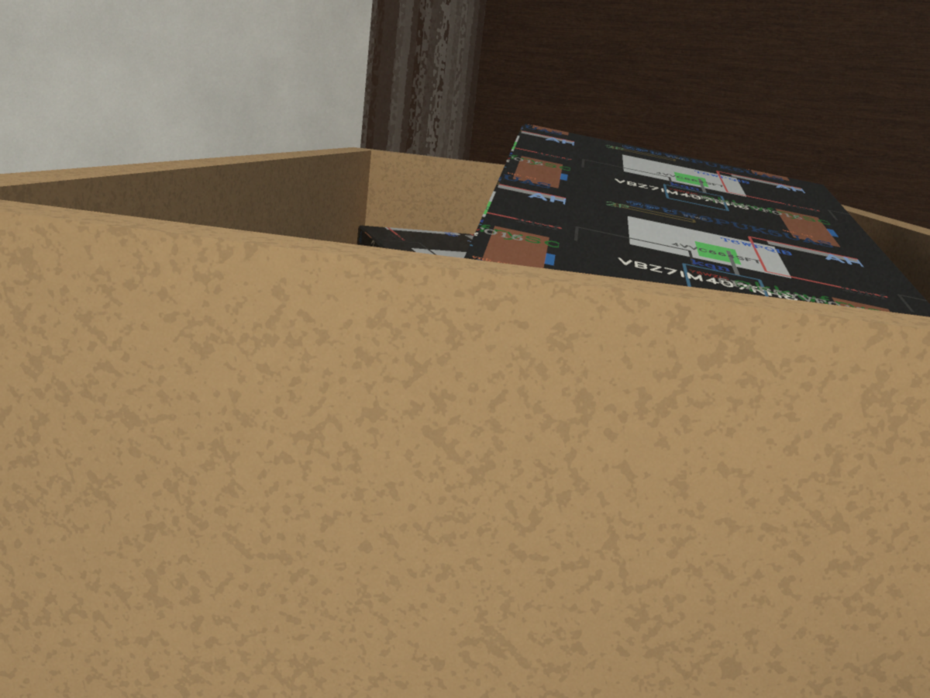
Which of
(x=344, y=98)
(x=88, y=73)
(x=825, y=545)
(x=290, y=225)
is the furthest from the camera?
(x=344, y=98)

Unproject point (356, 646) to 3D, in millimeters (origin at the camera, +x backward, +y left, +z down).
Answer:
(-160, 18, 50)

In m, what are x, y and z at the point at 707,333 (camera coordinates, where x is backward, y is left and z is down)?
(-0.142, -0.036, -0.002)

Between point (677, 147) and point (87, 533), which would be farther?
point (677, 147)

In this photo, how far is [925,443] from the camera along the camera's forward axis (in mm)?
142

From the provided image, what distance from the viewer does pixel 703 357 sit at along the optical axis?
14.3 cm

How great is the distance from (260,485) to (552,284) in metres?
0.058

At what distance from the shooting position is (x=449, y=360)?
0.484ft

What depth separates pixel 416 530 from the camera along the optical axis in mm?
154

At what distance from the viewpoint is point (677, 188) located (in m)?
0.343

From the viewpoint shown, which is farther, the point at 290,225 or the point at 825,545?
the point at 290,225

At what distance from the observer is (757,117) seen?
3305 mm

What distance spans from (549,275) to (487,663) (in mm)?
65

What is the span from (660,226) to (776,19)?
3279mm

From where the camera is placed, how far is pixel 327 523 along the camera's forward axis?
0.156 metres

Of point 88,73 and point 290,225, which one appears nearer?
point 290,225

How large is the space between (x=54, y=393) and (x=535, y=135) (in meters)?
0.264

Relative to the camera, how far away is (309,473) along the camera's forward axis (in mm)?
154

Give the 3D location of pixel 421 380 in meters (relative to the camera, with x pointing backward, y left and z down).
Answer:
(-0.149, 0.007, 0.005)

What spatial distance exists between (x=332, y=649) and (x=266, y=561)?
19mm

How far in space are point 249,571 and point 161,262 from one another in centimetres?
5.3

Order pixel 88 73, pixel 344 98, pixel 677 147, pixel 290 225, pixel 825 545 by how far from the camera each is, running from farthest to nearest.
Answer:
pixel 677 147 > pixel 344 98 > pixel 88 73 > pixel 290 225 > pixel 825 545

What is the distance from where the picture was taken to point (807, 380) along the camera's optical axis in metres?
0.142
